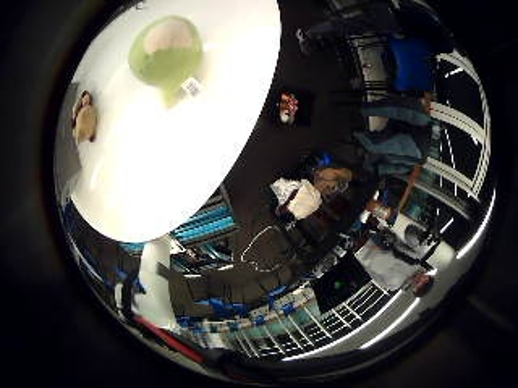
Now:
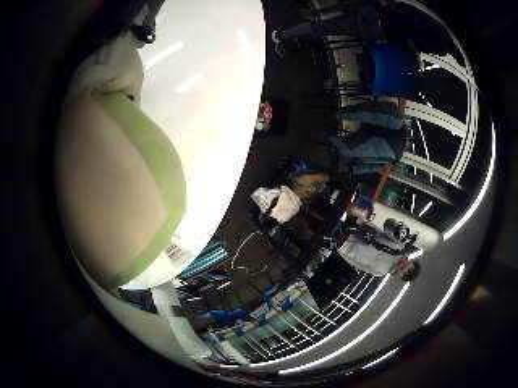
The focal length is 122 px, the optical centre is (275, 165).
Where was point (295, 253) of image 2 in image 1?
[308, 254]
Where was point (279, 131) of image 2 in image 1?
[303, 123]
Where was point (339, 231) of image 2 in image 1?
[357, 234]
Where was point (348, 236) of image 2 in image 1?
[367, 241]
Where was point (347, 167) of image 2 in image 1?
[372, 167]
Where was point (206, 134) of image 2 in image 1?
[229, 83]
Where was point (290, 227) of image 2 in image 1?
[307, 226]
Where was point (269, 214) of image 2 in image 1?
[286, 206]
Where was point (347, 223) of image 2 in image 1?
[367, 226]
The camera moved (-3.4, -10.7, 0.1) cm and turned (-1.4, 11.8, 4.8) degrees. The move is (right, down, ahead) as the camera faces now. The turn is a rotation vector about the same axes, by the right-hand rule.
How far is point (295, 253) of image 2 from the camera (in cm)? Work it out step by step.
In image 1: (308, 254)
Lens distortion: too large to triangulate
Estimated depth: about 228.8 cm
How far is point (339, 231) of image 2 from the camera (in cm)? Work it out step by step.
In image 1: (357, 234)
Lens distortion: too large to triangulate
Estimated depth: about 96.9 cm
